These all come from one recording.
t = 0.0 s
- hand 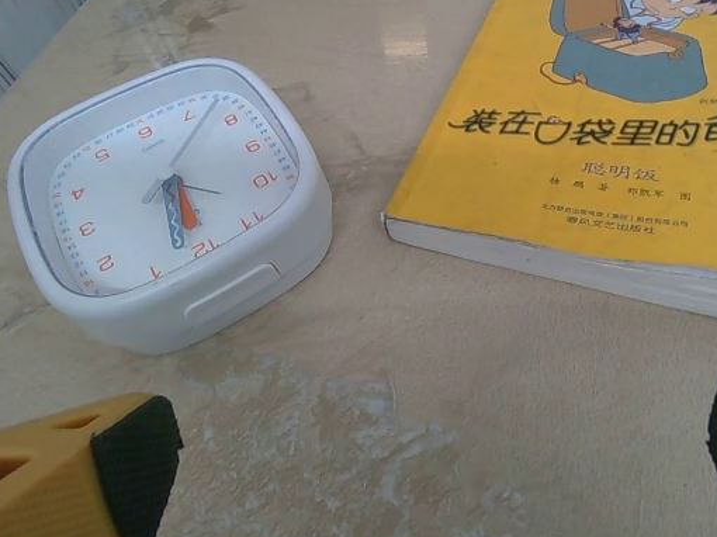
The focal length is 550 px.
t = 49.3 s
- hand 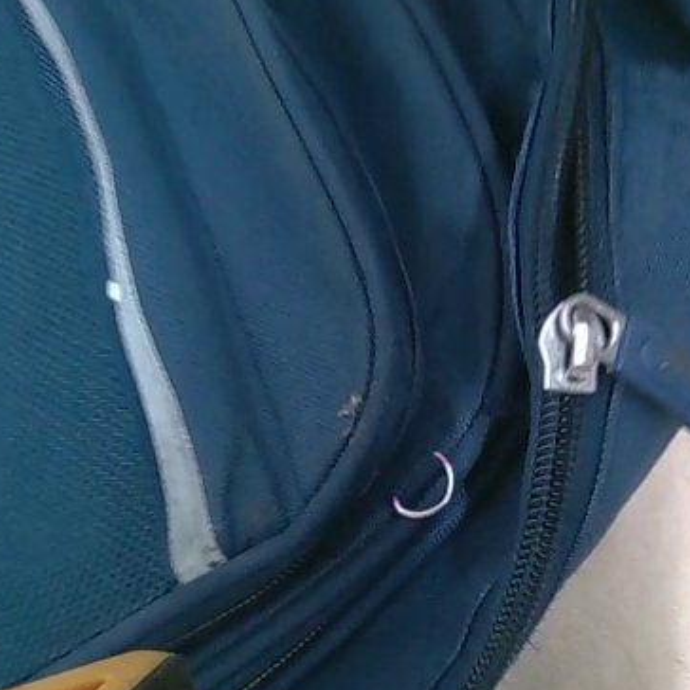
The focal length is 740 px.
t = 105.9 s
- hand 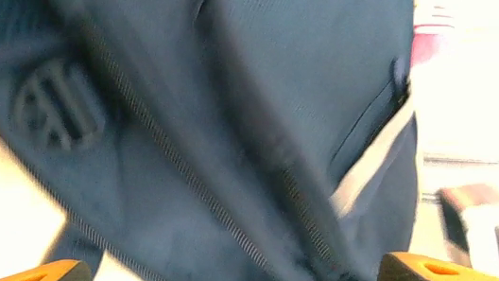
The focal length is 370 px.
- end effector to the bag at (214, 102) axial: 6.3cm
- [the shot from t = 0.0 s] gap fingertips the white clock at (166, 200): 13.0cm
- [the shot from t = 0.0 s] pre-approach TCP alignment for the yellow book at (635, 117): right by 7.7cm, then up by 1.1cm
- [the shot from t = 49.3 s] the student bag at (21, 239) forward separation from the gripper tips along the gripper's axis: 7.9cm
